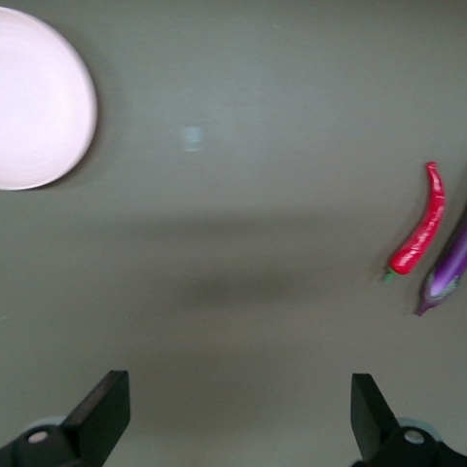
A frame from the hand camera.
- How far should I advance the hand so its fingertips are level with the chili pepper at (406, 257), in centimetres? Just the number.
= 35.9
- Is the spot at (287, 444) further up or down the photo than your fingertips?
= down
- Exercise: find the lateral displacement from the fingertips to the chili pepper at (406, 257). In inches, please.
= 8.0 to the right
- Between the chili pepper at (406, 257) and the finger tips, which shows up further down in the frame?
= the finger tips
